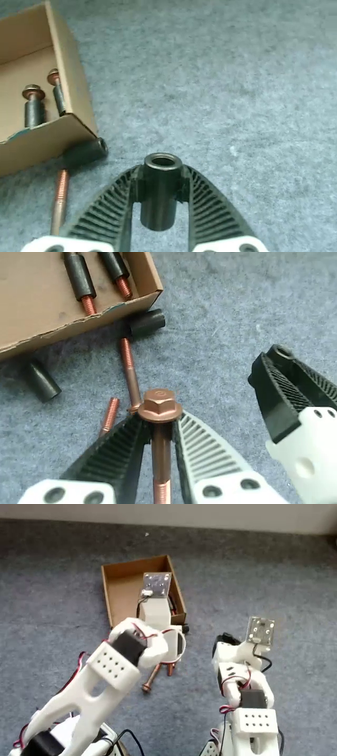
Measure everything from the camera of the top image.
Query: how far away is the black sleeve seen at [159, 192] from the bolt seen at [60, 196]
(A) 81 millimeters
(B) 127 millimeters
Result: (B)
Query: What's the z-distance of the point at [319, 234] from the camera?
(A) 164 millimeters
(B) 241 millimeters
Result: (A)
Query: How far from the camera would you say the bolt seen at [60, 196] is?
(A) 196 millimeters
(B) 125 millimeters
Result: (A)
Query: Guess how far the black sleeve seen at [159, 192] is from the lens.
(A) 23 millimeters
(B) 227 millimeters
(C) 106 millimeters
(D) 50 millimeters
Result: (C)
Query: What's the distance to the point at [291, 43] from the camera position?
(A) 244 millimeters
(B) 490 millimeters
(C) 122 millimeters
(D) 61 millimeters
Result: (A)
